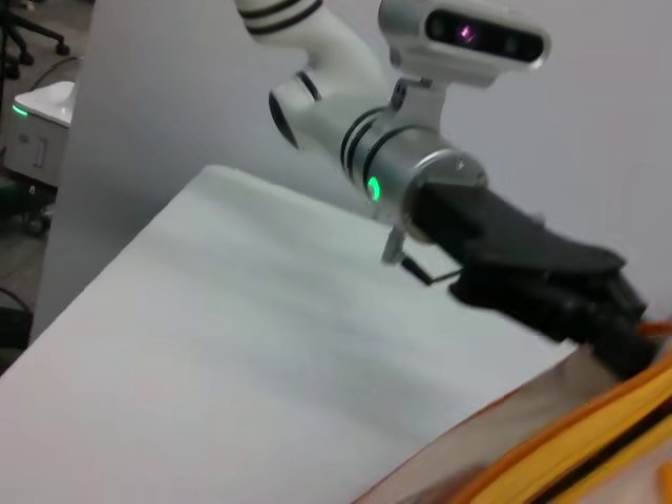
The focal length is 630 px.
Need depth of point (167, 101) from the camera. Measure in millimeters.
781 mm
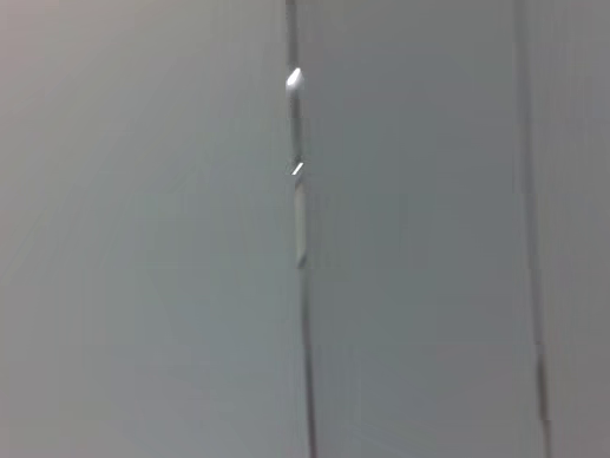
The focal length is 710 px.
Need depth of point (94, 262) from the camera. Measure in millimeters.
823 mm
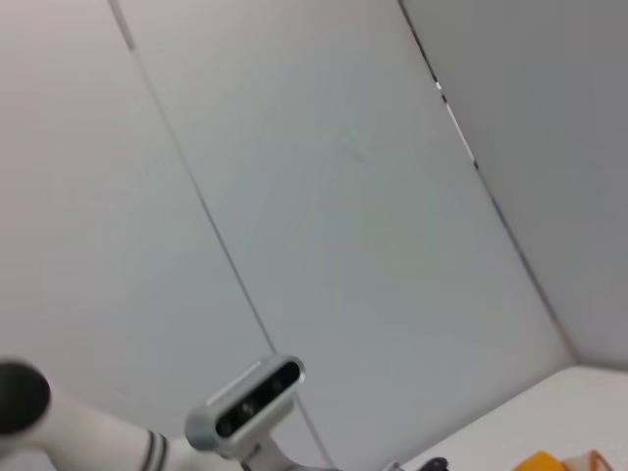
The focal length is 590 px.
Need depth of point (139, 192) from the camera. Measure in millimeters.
836 mm
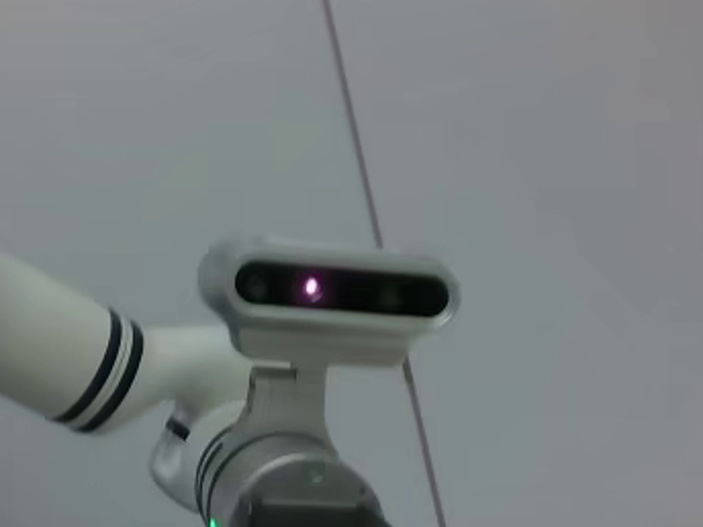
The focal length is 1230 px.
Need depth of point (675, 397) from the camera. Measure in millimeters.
847 mm
